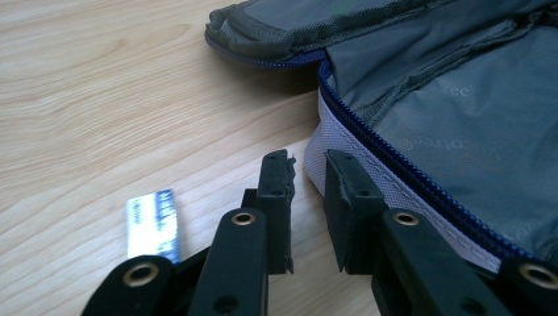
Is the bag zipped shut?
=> No, it's unzipped and lying open.
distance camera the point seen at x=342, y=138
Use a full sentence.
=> Looking through the camera, the point seen at x=342, y=138 is about 10 cm away.
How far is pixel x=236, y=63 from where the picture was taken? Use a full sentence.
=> From the lens, pixel x=236, y=63 is about 17 cm away.
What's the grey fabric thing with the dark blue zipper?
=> It looks like an unzipped bag or pouch.
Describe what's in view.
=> A black two-finger gripper is over a light wood-grain surface, with an open zippered fabric bag on the right and a small white and blue item on the left.
